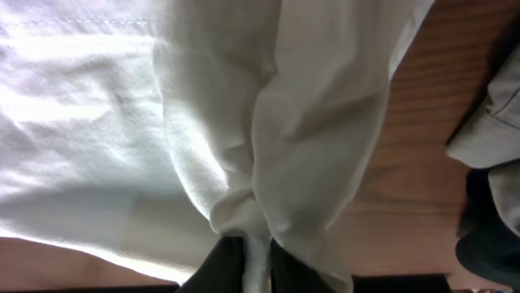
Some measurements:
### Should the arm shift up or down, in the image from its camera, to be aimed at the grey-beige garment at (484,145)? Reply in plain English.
Up in the wrist-cam view.

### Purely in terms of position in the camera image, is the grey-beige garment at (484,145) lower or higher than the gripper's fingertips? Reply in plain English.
In the camera image, the grey-beige garment at (484,145) appears higher than the gripper's fingertips.

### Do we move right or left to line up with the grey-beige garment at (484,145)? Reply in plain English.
Easy: right.

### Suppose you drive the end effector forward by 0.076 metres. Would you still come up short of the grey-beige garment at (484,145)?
No.

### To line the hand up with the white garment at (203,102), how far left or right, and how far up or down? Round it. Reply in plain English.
Just 0.02 metres to the left and 0.04 metres up.

